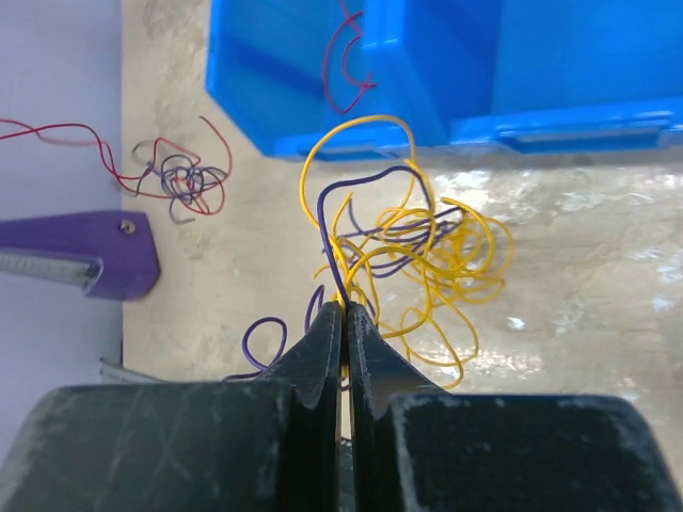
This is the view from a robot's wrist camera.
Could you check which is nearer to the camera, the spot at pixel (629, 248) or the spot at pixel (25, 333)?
The spot at pixel (629, 248)

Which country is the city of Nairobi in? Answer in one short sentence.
Nairobi is in Kenya.

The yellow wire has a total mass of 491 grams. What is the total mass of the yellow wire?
491 grams

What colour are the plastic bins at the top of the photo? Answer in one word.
Blue

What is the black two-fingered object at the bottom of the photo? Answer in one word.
Gripper

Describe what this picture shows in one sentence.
A dark gripper holds yellow and dark purple wires above a pale work surface, with blue bins at the top and a small tangle of red and grey wire to the left.

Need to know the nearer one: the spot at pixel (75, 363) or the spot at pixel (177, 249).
The spot at pixel (177, 249)

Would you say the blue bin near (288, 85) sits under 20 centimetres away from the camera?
Nope

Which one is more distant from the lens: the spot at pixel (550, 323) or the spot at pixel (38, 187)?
The spot at pixel (38, 187)

